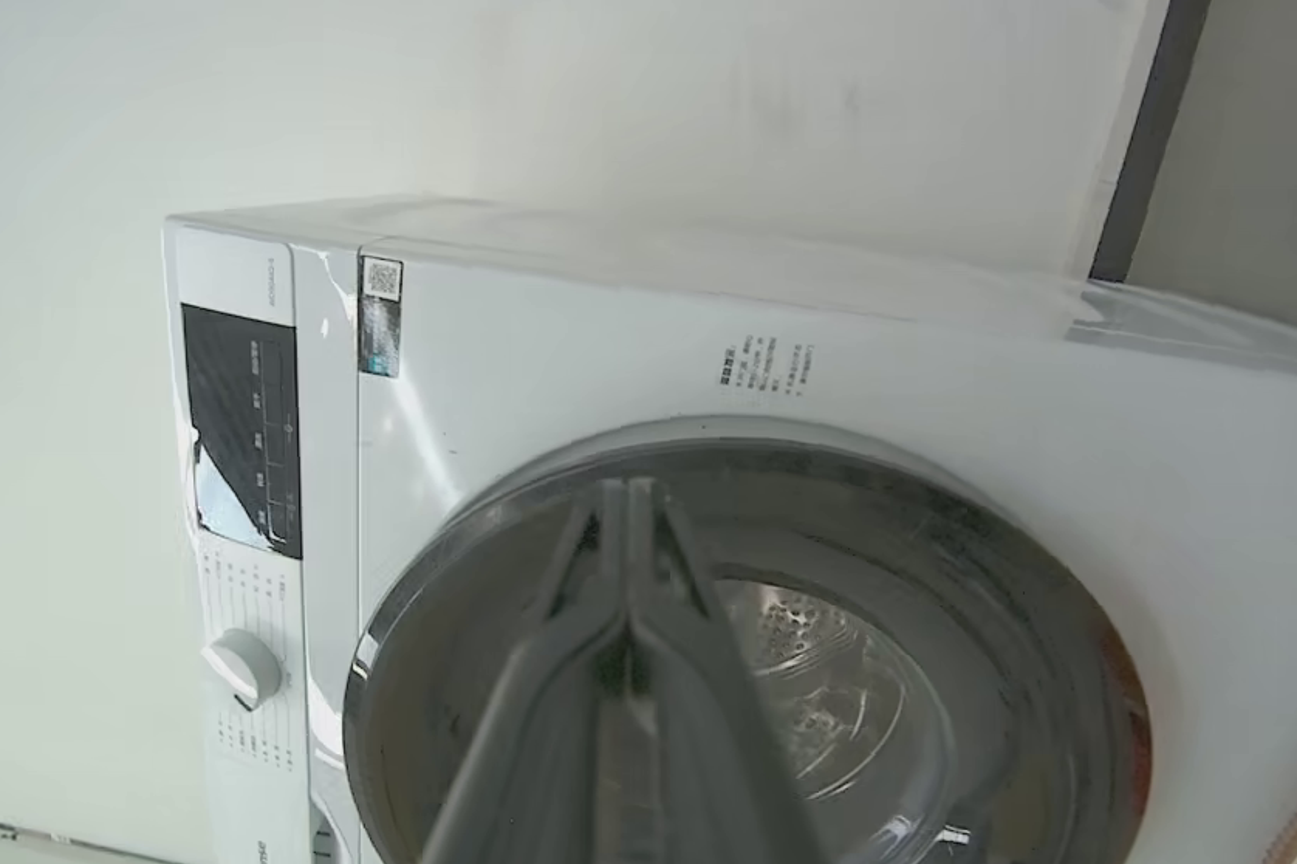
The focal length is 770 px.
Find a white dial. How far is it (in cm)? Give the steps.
Location: (239, 657)
Endpoints: (221, 636), (270, 694)
Apparent size = sqrt((270 - 221)^2 + (694 - 636)^2) = 76 px
Physical size ≈ 5.3 cm
Depth = focal length * physical size / apparent size = 770 * 5.3 / 76 = 53.7 cm
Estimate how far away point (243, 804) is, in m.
0.607
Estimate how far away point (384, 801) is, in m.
0.506
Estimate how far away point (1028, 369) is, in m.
0.400
